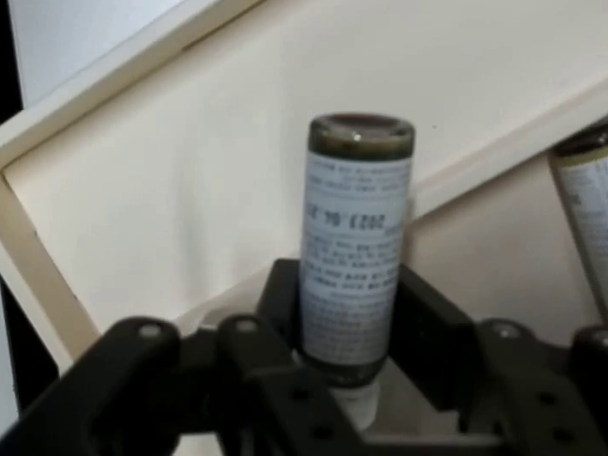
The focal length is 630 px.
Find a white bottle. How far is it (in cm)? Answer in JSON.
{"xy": [358, 253], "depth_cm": 14.1}
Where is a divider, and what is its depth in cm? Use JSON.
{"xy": [532, 138], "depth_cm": 18.5}
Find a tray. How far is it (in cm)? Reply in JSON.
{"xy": [140, 202], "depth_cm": 22.6}
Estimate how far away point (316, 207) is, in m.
0.143
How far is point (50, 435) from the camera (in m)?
0.093
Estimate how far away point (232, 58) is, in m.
0.215
